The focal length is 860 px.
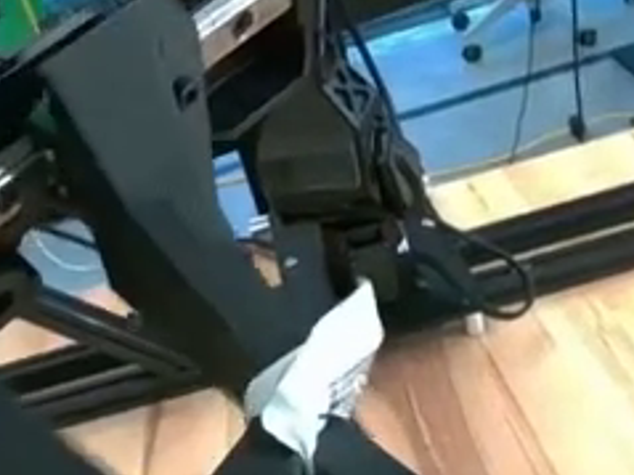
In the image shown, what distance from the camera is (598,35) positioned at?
3113mm

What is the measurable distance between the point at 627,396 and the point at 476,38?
302.1 cm

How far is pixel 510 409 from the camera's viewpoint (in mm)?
500

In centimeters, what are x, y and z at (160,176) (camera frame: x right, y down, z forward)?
(-2.5, -1.0, 13.7)

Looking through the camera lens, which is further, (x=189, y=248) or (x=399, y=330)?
(x=399, y=330)

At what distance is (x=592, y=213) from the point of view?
621 mm

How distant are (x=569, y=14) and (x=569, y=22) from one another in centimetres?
5.7

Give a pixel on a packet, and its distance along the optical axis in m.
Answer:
(322, 364), 0.111 m

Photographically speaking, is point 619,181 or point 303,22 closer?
point 303,22

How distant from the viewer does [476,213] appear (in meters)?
0.690

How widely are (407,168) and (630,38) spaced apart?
272.6 cm

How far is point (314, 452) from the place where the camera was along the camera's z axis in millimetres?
92

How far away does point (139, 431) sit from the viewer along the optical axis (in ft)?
1.833

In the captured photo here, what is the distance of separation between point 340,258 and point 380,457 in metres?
0.480

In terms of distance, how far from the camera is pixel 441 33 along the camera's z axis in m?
3.521

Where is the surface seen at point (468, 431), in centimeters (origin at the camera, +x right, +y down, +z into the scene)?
(8.5, 11.1, 49.3)

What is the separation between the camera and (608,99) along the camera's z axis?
8.998 ft

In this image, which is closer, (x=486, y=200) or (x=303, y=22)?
(x=303, y=22)
